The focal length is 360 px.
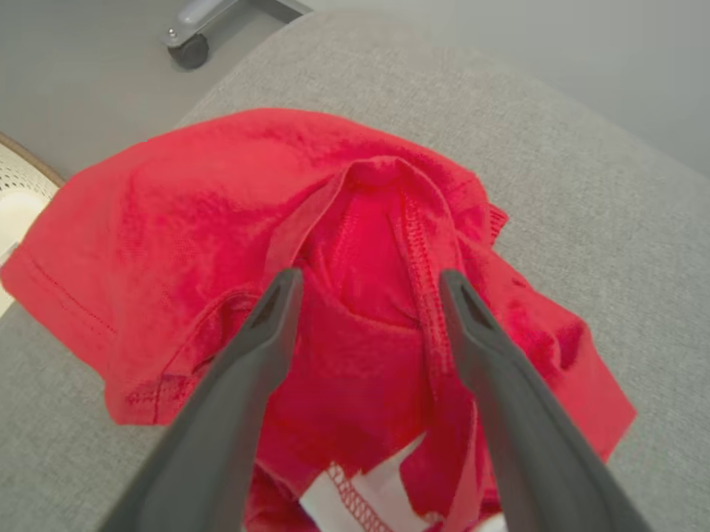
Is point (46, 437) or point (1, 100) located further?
point (1, 100)

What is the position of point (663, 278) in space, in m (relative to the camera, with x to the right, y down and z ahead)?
(0.184, 0.008, 0.200)

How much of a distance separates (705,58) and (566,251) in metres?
0.407

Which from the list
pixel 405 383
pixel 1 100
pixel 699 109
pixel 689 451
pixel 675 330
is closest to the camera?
pixel 405 383

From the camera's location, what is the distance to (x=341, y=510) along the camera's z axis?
0.121 metres

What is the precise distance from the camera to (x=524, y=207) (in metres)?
0.213

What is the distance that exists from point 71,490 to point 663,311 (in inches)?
12.18

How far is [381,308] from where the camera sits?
0.144 metres

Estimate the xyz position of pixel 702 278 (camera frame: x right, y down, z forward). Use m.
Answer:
(0.215, 0.008, 0.203)

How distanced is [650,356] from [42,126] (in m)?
0.902

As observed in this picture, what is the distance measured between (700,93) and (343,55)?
46.5 centimetres

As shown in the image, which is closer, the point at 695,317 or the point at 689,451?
the point at 689,451

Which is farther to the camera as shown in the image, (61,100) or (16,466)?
(61,100)

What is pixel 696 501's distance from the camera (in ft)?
0.518

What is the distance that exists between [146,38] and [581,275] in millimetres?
881

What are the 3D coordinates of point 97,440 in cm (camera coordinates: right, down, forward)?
(-11.5, 7.8, 16.9)

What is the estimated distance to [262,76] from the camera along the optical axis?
0.260 meters

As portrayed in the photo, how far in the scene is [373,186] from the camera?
0.154 meters

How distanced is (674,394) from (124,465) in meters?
0.269

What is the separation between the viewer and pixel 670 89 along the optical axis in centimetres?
41.7

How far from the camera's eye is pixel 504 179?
0.220 metres

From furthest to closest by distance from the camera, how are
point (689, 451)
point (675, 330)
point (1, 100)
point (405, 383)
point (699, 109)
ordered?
point (1, 100), point (699, 109), point (675, 330), point (689, 451), point (405, 383)

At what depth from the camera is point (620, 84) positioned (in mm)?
448
